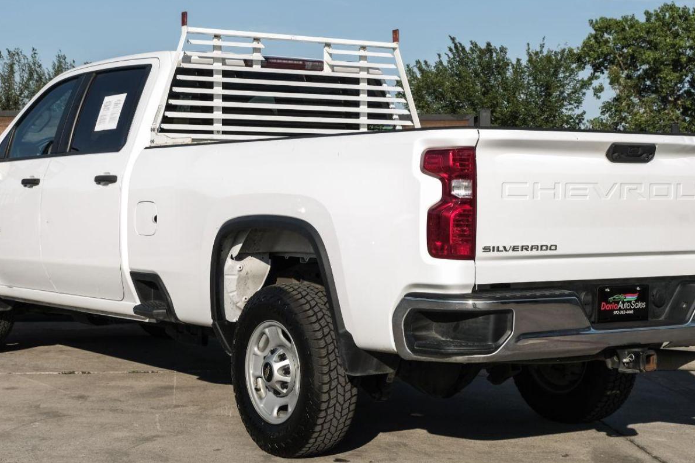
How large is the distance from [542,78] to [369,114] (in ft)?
144

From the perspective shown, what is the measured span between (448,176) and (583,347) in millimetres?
1008

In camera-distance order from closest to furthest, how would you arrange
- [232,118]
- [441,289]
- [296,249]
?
[441,289] → [296,249] → [232,118]

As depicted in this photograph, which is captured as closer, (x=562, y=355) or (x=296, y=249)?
(x=562, y=355)

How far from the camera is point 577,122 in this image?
50828 mm

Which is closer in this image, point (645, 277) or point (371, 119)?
point (645, 277)

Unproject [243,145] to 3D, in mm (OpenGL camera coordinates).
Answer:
(-551, 454, -5939)

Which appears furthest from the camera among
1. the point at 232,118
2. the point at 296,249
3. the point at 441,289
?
the point at 232,118

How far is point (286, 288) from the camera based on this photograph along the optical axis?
18.7ft

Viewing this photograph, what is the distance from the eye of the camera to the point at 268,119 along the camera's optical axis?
7.78 m

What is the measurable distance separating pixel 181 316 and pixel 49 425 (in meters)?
0.97

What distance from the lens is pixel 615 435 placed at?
6421 mm

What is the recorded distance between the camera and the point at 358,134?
5.22 meters

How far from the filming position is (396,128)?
823 centimetres

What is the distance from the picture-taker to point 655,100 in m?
58.8

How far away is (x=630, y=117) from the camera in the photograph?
56992mm

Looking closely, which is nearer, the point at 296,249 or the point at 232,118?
the point at 296,249

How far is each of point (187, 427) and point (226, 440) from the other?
40 centimetres

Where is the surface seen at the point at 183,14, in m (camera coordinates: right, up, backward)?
(-1.08, 1.43, -7.40)

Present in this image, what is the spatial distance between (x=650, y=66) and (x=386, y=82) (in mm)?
52908

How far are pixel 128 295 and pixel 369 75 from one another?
2.55m

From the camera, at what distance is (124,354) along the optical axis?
929 cm

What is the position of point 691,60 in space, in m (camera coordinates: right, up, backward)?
(17.74, 8.83, -57.99)
